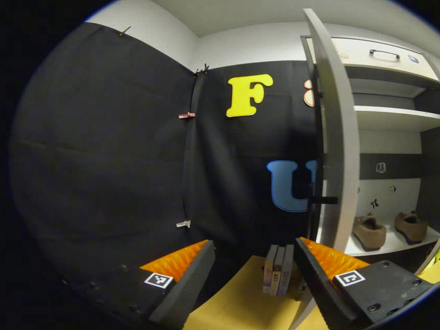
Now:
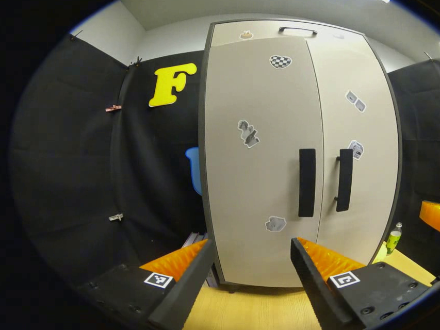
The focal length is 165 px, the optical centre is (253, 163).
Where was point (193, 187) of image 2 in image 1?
[272, 200]
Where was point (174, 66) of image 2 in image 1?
[248, 76]
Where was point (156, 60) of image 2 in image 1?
[226, 68]
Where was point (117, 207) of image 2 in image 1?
[185, 214]
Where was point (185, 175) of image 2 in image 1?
[267, 188]
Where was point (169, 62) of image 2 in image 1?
[242, 72]
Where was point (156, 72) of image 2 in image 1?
[230, 81]
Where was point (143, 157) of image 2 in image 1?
[220, 166]
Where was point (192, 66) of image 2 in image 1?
[268, 77]
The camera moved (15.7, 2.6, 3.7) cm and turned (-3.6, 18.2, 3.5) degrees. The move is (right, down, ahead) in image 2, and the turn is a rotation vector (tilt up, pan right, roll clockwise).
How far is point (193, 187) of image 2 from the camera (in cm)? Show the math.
Match in image 1: (272, 200)
Lens distortion: too large to triangulate
Depth ≈ 88.8 cm
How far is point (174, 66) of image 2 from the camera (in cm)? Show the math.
Match in image 1: (248, 76)
Lens distortion: too large to triangulate
Depth ≈ 84.2 cm
